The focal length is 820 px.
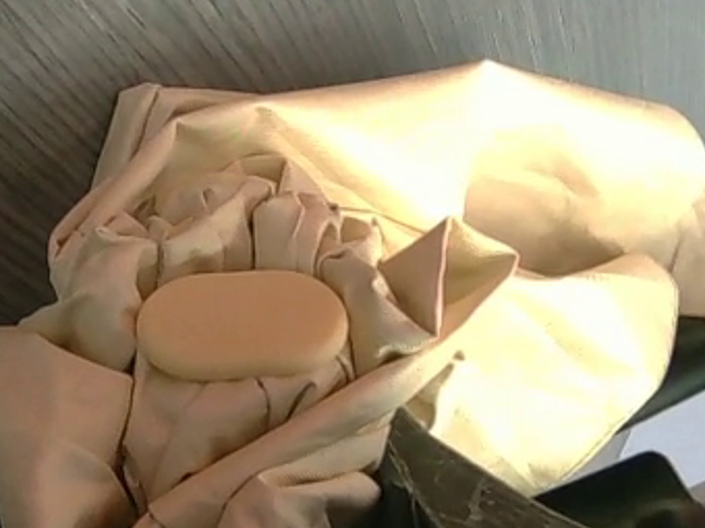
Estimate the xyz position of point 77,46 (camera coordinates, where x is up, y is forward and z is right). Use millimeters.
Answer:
(34, 123, -43)

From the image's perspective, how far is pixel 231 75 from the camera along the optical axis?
6.15 inches

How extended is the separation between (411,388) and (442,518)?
24 mm

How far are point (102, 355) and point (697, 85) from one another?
0.50 meters

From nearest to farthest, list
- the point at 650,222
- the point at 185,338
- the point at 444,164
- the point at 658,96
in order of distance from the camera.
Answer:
1. the point at 185,338
2. the point at 444,164
3. the point at 650,222
4. the point at 658,96

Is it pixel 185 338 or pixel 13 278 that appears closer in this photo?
pixel 185 338

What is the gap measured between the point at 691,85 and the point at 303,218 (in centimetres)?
45.4

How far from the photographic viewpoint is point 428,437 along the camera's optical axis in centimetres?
11.7

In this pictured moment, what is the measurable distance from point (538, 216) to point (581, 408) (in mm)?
44

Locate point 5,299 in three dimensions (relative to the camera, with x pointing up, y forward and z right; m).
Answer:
(-0.006, 0.124, -0.055)

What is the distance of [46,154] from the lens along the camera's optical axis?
0.12 m

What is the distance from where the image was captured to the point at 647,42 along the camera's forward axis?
40.2 centimetres

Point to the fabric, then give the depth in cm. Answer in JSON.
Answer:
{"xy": [268, 413], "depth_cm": 9.8}

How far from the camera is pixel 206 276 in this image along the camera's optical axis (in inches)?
4.21

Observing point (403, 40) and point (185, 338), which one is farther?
point (403, 40)

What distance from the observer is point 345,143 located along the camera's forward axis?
0.492 ft

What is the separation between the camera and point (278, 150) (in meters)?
0.14

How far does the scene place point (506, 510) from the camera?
0.09m
